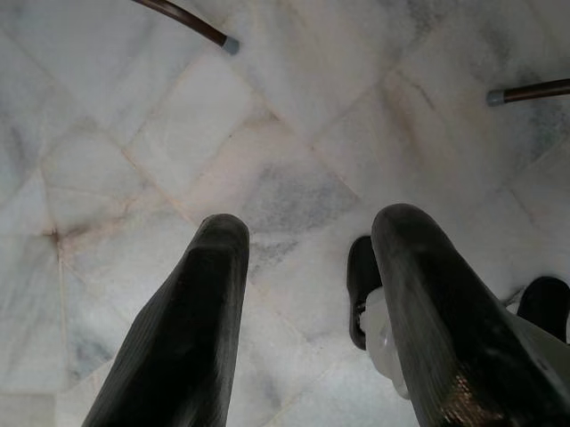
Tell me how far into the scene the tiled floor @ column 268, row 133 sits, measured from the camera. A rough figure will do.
Approximately 660 millimetres
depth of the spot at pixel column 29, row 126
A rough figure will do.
Approximately 717 millimetres
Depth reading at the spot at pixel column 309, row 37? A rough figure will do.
Approximately 654 millimetres
